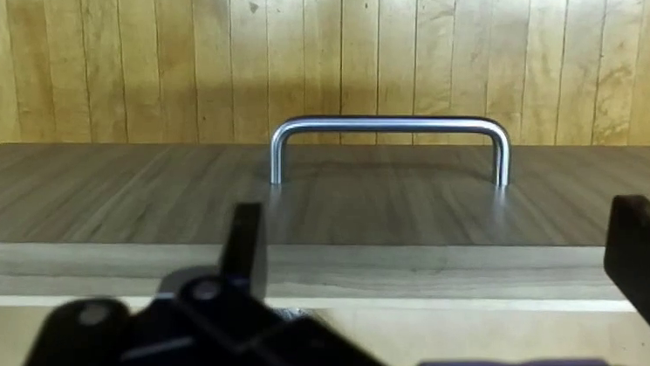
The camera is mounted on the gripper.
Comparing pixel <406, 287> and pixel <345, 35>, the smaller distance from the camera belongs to pixel <406, 287>.
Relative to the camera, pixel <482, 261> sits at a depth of 0.22 metres.
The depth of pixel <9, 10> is 0.99 metres.
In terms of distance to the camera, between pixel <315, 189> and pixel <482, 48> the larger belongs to pixel <482, 48>.
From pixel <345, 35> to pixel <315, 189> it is 0.77 metres.
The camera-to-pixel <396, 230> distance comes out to 0.23 metres.
